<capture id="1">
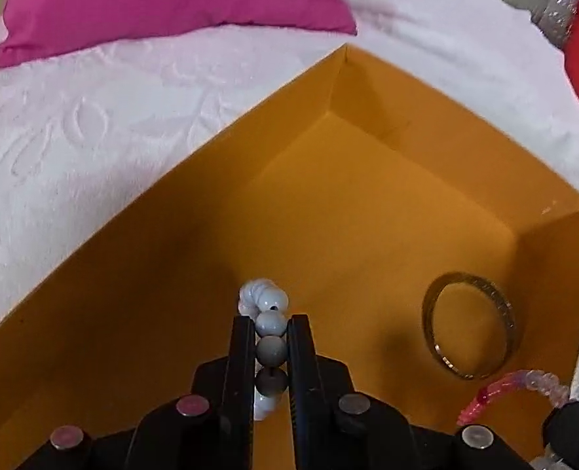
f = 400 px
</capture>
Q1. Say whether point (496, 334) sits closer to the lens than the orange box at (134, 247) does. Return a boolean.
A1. False

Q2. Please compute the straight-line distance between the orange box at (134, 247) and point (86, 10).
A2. Estimated: 25 centimetres.

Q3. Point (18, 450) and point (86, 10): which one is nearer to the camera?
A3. Point (18, 450), I think.

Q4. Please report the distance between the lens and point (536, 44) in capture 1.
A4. It's about 49 centimetres away.

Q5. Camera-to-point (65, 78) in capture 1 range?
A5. Depth: 28 centimetres.

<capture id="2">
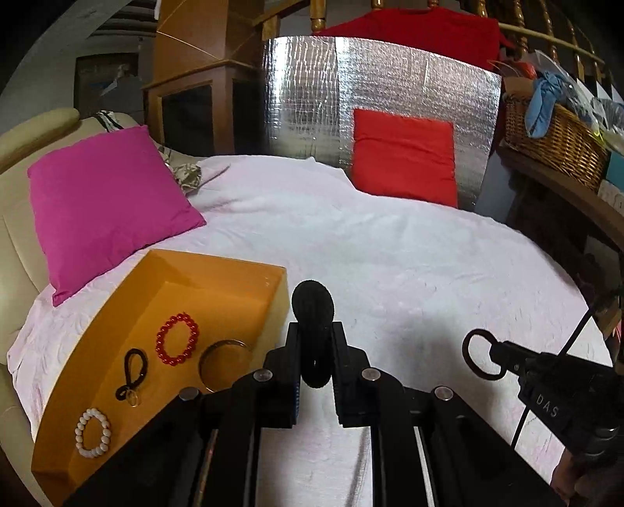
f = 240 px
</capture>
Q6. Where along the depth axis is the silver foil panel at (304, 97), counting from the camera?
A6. About 81 centimetres.

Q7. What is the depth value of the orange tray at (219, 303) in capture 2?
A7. The orange tray at (219, 303) in capture 2 sits about 28 centimetres away.

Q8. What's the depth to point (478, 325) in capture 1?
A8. Close to 21 centimetres.

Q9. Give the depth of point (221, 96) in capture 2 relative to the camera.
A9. Its depth is about 67 centimetres.

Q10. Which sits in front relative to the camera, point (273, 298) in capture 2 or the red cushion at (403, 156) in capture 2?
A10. It's point (273, 298) in capture 2.

